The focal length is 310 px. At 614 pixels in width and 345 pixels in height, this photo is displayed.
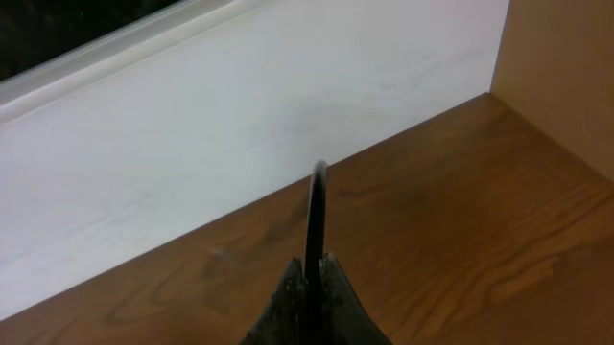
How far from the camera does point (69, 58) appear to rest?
14.68 inches

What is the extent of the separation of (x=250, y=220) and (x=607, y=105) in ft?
2.012

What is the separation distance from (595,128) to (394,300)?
418 mm

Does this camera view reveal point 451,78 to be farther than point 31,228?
Yes

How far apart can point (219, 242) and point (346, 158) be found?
1.024ft

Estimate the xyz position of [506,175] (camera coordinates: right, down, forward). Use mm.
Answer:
(361, 9, 552)

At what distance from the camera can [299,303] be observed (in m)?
0.067

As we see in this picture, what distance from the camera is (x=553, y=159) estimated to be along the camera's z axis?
21.60 inches

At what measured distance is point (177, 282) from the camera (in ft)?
1.918

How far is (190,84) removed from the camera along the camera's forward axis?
1.421ft

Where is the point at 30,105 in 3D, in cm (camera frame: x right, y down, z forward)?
(-33.7, -8.0, 37.9)

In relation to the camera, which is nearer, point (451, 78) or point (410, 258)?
point (410, 258)

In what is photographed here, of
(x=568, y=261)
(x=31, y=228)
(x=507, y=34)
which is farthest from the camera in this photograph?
(x=507, y=34)

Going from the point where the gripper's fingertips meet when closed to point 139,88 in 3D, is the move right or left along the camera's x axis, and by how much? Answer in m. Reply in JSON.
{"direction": "left", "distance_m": 0.219}

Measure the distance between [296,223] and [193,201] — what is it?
0.201 meters

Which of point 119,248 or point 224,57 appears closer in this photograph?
point 224,57

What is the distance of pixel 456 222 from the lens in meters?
0.524

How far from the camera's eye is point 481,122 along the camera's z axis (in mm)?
635

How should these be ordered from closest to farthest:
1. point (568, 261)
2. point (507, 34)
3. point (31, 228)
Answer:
1. point (568, 261)
2. point (31, 228)
3. point (507, 34)

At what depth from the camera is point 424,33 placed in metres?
0.512

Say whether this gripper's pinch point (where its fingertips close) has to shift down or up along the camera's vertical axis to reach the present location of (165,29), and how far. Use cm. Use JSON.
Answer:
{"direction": "up", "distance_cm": 20.8}

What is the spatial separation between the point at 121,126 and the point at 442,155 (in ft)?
1.833

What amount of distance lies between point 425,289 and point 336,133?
310 millimetres

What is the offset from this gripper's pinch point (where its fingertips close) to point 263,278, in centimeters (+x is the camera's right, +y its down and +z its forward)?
(-7.2, 15.5, 45.4)

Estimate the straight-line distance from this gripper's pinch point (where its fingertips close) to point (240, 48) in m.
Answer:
0.395

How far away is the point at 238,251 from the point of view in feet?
1.944

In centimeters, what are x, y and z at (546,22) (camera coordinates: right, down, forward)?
(37.9, -23.3, 48.3)
